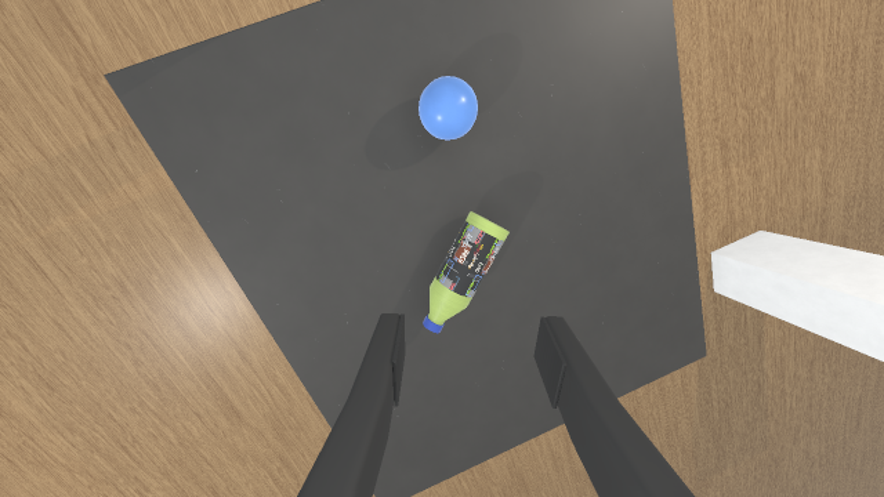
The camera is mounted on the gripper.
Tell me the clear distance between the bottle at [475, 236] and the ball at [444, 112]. ~10.0 cm
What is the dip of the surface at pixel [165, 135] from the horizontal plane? ~0°
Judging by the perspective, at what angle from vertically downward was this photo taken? ~20°
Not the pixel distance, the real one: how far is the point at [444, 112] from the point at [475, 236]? ~16.2 cm
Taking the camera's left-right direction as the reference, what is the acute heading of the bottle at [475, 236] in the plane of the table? ~62°
